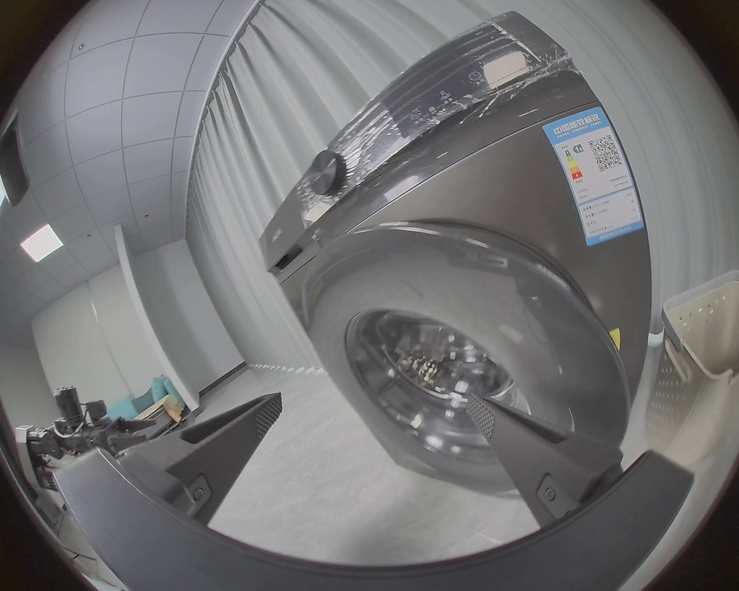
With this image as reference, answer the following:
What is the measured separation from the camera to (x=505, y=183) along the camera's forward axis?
143mm

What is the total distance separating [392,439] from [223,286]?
274.7cm

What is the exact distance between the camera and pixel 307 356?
1.696 m

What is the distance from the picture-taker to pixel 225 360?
3.099m

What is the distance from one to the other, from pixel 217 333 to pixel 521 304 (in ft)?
13.756

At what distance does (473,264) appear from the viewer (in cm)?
19.6

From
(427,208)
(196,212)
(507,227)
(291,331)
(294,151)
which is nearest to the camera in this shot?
(507,227)

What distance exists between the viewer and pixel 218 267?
2150mm

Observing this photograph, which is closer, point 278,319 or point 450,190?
point 450,190

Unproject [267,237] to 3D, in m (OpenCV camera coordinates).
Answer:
(-0.226, -0.130, 0.406)

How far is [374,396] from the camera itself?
417mm

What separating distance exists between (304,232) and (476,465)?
22.85 inches

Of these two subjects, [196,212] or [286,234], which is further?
[196,212]

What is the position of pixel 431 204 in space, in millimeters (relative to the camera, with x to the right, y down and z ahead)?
(64, -94, 191)

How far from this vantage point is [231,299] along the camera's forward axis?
7.522 ft

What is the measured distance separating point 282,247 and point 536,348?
1.419 ft

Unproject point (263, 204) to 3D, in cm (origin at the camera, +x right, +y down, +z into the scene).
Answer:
(-71.9, -62.3, 119.2)

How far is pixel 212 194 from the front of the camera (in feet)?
5.328

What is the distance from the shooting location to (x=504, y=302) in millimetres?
190

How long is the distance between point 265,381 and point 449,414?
2397 millimetres

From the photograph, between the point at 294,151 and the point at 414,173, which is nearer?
the point at 414,173

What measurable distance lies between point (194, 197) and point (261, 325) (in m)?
2.086

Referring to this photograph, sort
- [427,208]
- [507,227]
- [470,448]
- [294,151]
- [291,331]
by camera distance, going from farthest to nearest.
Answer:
[291,331] → [294,151] → [470,448] → [427,208] → [507,227]
